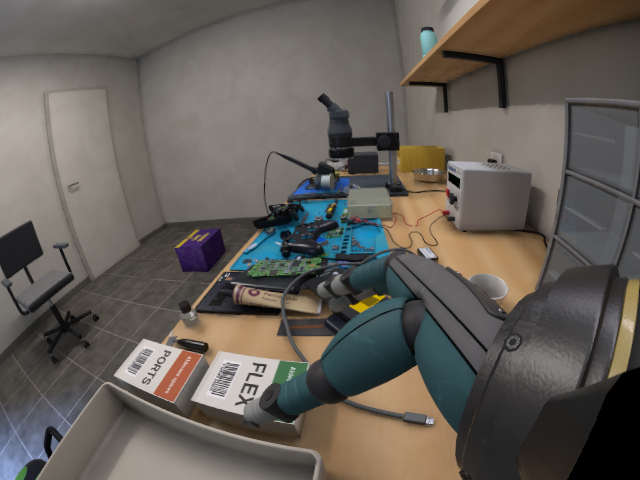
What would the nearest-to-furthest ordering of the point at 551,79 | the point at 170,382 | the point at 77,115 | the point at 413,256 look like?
the point at 413,256 → the point at 170,382 → the point at 551,79 → the point at 77,115

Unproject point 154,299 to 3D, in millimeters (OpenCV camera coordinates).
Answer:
(-1277, 459, 1681)

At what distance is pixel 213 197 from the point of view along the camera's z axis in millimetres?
2978

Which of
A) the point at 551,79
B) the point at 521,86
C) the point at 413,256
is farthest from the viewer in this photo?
the point at 521,86

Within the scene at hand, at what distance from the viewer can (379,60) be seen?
2.056 meters

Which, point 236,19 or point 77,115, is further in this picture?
point 236,19

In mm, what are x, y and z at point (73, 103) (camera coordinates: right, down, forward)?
(-2532, -1402, 1516)

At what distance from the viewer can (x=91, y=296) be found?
1725 millimetres

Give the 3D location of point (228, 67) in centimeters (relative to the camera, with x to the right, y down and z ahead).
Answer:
(-100.0, -188.6, 227.2)

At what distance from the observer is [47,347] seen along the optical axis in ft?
3.487

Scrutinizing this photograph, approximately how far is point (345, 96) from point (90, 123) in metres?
2.770

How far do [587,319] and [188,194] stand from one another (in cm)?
351.4

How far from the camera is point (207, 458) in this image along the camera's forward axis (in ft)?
0.525

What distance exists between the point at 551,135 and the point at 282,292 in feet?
2.195

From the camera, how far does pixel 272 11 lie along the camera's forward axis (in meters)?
1.938

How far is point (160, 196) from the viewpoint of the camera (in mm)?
3101

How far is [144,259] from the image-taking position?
2367mm

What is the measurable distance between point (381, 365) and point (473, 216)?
0.561m

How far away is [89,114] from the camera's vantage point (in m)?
1.762

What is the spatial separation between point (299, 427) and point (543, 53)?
0.809 m

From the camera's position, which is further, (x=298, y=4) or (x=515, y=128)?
(x=298, y=4)

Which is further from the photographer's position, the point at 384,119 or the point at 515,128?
the point at 384,119

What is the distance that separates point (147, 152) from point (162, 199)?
2.292 feet
